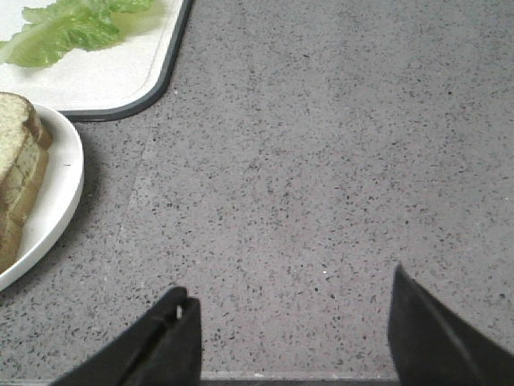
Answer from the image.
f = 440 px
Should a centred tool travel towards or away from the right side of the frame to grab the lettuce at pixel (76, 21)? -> away from
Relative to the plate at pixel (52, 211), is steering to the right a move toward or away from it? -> away from
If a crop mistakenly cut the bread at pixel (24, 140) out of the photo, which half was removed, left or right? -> left
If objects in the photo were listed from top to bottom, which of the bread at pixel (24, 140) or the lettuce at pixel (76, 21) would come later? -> the bread
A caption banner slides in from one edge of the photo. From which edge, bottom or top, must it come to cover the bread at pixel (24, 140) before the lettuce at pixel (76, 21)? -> bottom
